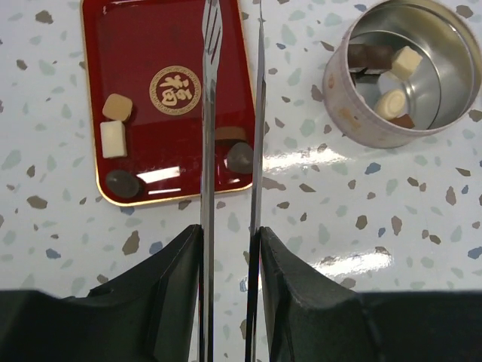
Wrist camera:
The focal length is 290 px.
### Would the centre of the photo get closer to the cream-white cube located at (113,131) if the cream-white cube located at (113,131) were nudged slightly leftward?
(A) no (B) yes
A

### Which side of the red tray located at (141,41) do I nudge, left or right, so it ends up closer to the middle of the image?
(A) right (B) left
B

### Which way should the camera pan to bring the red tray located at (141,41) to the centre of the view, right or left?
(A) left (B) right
A

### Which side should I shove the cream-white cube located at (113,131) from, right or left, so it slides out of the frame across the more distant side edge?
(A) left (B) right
A

